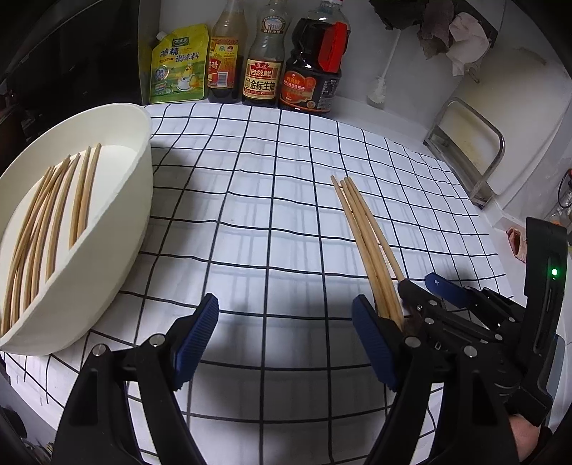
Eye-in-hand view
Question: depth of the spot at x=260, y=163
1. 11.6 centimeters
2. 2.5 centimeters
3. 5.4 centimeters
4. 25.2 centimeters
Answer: 4

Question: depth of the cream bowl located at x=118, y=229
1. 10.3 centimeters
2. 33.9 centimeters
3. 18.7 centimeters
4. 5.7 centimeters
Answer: 1

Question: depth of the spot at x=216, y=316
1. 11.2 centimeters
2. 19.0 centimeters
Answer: 1

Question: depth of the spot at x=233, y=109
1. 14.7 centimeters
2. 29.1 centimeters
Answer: 2

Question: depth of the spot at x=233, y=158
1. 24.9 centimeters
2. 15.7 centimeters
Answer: 1

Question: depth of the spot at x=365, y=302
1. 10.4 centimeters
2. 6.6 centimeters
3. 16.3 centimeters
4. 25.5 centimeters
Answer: 1

